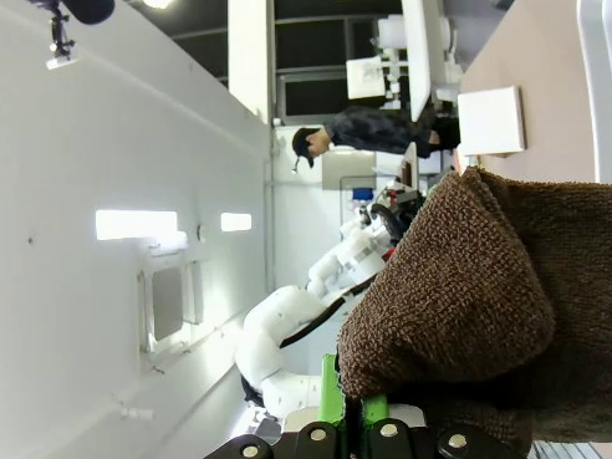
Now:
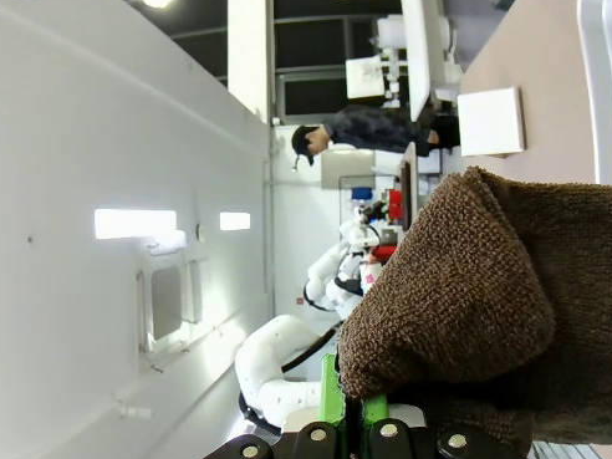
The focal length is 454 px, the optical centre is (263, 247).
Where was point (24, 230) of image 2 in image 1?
[24, 231]
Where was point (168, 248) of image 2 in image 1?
[169, 248]
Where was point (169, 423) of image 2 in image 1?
[170, 424]
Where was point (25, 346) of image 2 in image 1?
[26, 347]
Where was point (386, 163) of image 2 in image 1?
[386, 164]
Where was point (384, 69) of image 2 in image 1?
[385, 69]
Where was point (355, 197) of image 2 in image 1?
[356, 197]
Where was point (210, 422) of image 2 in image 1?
[212, 422]
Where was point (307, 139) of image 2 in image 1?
[308, 141]
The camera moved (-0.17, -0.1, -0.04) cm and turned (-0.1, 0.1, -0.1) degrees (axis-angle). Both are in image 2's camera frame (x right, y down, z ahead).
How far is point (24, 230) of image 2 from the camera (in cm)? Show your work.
In image 1: (24, 231)
Lens distortion: too large to triangulate
Depth ~ 197.0 cm
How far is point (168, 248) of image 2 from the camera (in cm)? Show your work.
In image 1: (169, 248)
Lens distortion: small
Without the rotation = (169, 248) rotated by (0.1, -0.1, 0.1) degrees = (168, 247)
Shift in y = 247 - 248 = -1 px, too small to triangulate
Depth ~ 346.0 cm
